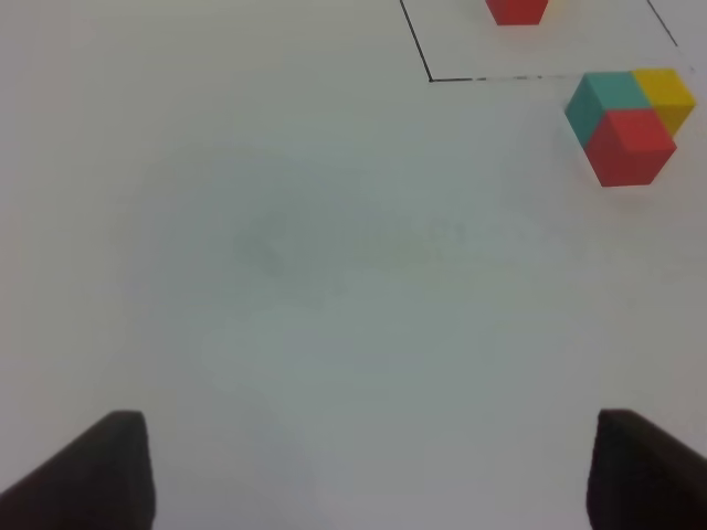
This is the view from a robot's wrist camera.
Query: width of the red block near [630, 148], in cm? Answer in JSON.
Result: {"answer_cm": 5.7}
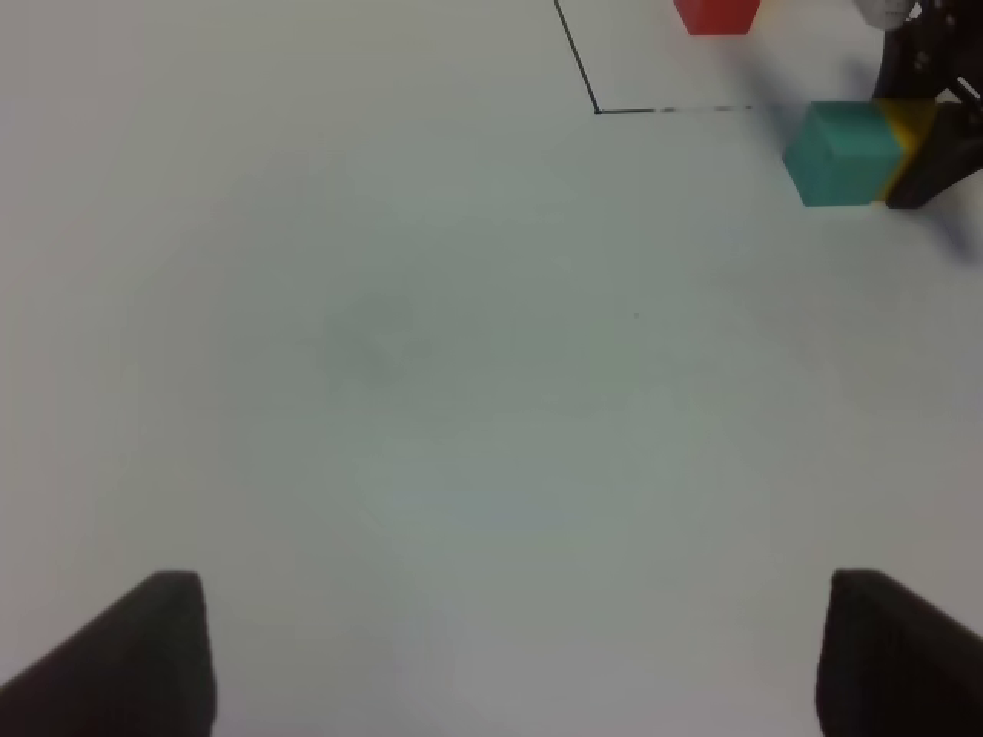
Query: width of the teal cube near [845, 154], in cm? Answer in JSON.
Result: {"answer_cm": 5.9}
